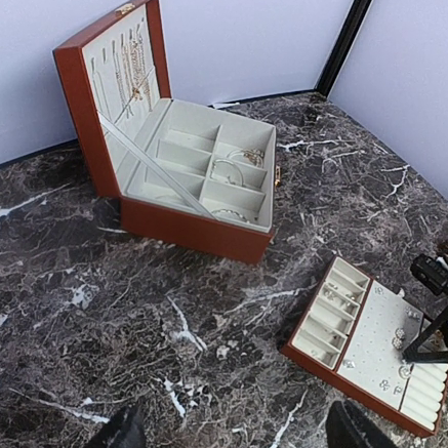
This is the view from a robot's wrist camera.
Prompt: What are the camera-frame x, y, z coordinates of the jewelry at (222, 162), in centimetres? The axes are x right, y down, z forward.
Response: -0.9, -10.4, 49.1

